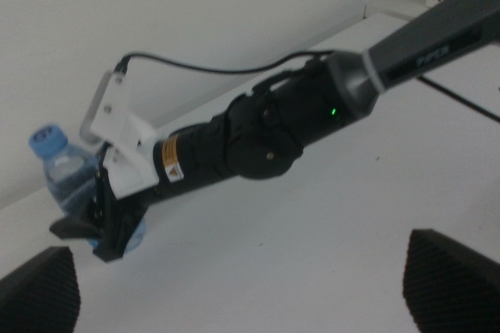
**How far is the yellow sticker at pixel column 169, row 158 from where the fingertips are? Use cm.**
26.9cm

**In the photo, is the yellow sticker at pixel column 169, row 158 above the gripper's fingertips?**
yes

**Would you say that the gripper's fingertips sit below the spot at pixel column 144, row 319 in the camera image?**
no

